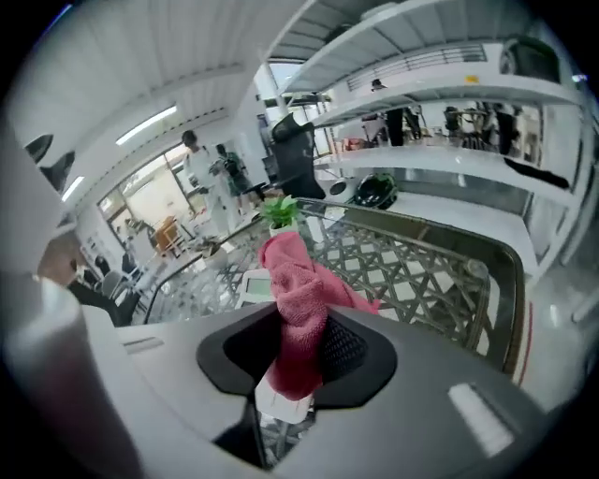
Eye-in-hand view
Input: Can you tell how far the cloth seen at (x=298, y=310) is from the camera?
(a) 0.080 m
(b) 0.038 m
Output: a
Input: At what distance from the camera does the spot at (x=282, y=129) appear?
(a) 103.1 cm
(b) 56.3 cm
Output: a
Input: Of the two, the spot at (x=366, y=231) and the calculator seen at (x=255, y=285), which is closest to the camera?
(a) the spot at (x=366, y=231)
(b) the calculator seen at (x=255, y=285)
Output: b
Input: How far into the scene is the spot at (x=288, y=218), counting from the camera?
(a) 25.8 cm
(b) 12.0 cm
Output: a
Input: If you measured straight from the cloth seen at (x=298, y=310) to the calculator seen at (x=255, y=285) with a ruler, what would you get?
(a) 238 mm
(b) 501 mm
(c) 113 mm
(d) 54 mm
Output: c
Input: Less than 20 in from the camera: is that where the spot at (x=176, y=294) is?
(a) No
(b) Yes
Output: b
